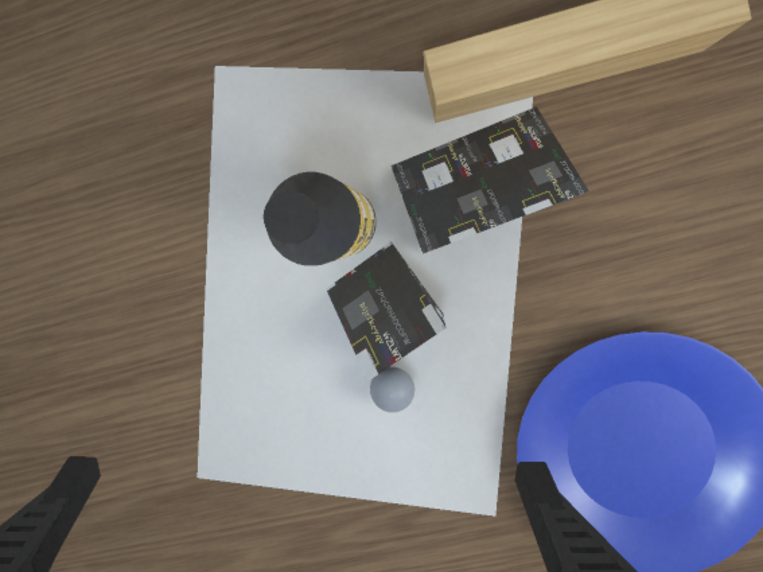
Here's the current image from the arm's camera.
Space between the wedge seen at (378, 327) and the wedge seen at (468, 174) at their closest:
0.02 meters
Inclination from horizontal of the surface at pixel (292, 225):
0 degrees
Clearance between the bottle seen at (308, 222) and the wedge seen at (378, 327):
0.01 meters
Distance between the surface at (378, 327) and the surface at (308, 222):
0.17 meters
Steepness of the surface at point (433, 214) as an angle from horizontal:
36 degrees
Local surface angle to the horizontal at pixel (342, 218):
64 degrees
